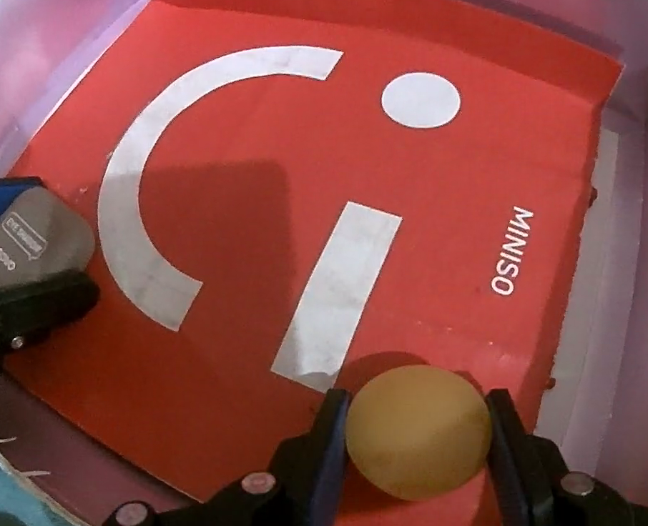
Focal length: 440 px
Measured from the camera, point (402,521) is 4 inches away.
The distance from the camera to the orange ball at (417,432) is 4 inches.
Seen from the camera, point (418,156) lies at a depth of 6 inches.
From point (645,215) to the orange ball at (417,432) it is 5 inches.
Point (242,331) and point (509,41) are 6 inches apart.
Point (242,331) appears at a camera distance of 6 inches.
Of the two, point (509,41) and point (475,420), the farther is point (509,41).
